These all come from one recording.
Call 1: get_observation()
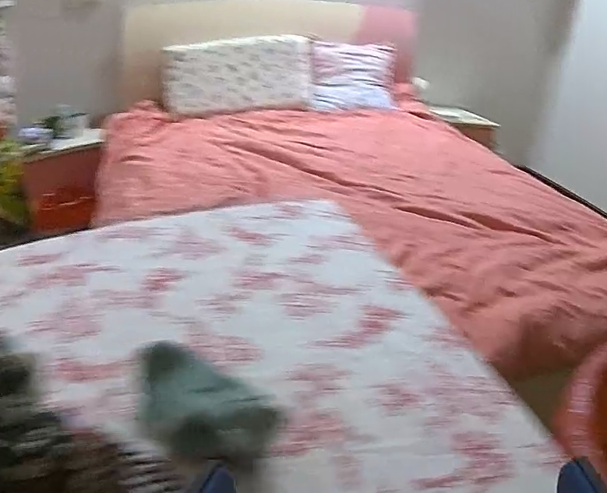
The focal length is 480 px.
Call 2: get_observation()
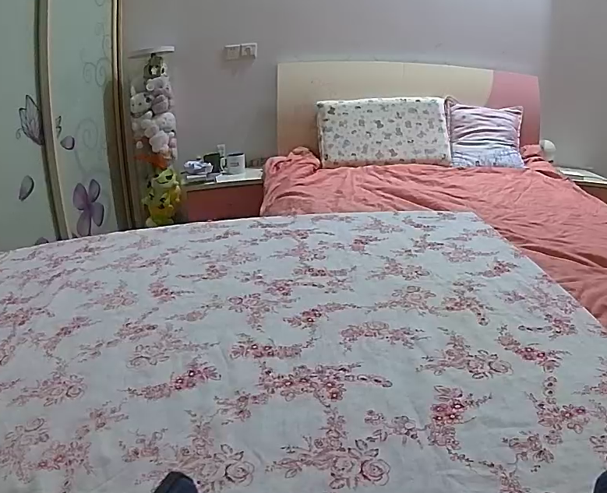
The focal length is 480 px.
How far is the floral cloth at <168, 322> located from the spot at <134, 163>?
229 cm
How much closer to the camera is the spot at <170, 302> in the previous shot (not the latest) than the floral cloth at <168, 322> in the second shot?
8 cm
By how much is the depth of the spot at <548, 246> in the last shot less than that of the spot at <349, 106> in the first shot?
90 cm
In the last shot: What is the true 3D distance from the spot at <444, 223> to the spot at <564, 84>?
252 cm
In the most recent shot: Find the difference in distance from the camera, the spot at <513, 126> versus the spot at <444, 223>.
179 cm
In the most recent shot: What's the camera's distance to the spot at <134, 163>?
250 cm
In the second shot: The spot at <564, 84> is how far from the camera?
254 cm
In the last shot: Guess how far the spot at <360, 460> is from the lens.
25 cm
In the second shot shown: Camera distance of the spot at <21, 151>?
153 cm
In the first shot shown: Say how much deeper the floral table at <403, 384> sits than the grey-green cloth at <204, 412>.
7 cm
